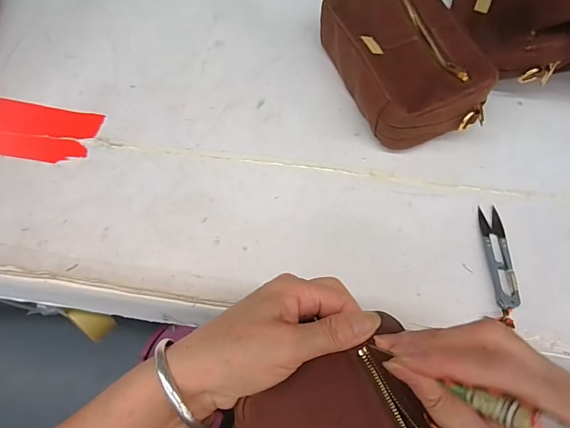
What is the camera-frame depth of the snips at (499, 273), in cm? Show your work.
Opposite edges: (481, 209), (509, 326)
Actual size parallel to the image plane: about 10.8 cm
Apparent size = sqrt((509 - 481)^2 + (326 - 209)^2) = 120 px
Focal length: about 390 px
Distance = focal length * actual size / apparent size = 390 * 10.8 / 120 = 35.1 cm
